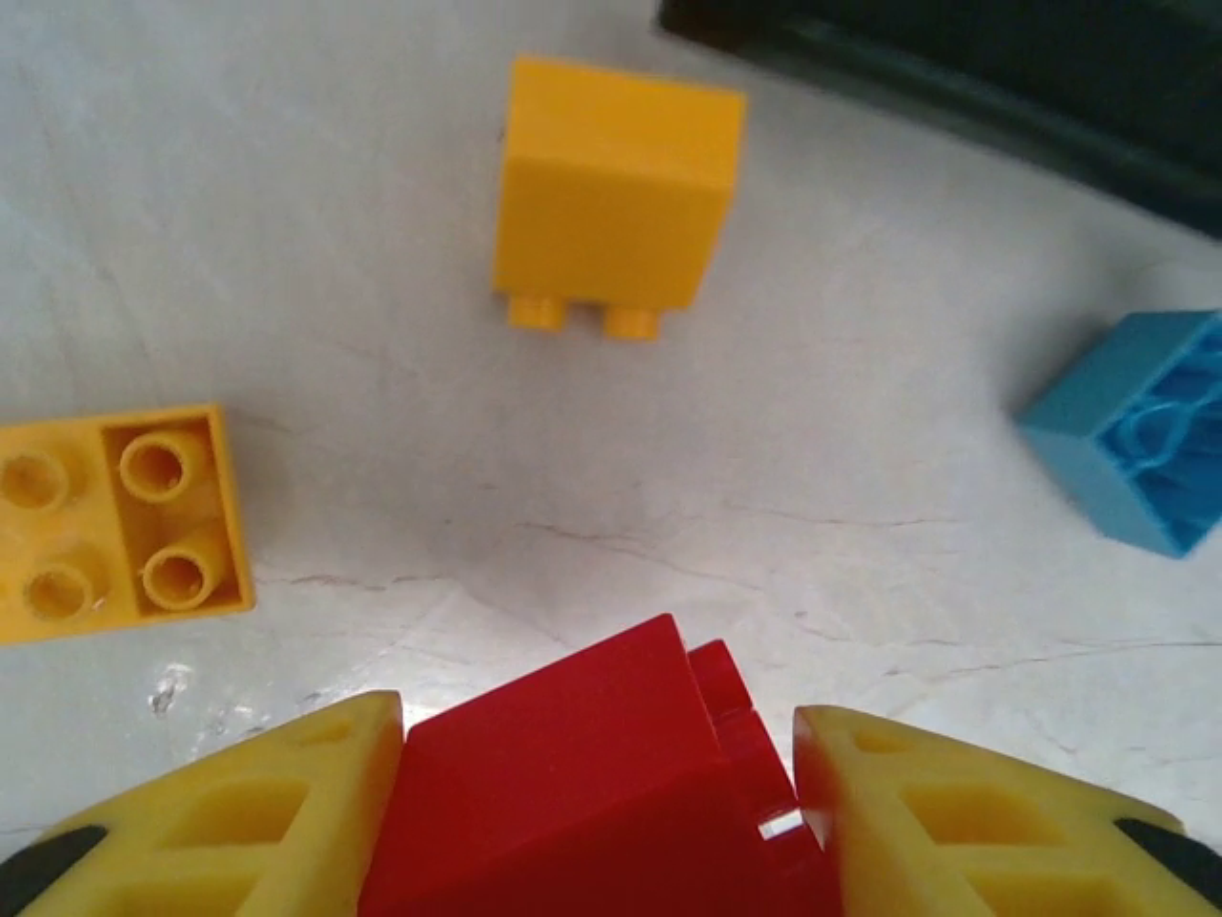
In a depth map where nearer surfaces are rendered brighter, which of the red lego at (608, 784) or the blue block at (1127, 428) would appear brighter? -> The red lego.
If the yellow block at (621, 161) is tapped gently on its left side as the camera sees it, so it shifts a bit, are the blue block at (1127, 428) and the yellow block at (621, 161) further apart or closer together afterwards? -> Closer together.
Suppose another picture is butted against this photo's right edge. Is the blue block at (1127, 428) nearer that shared border than the opposite edge? -> Yes.
Which wording, closer to or farther from, turns 'the red lego at (608, 784) is ___ the lens than the blue block at (1127, 428)' into an incorrect statement? -> Farther from.
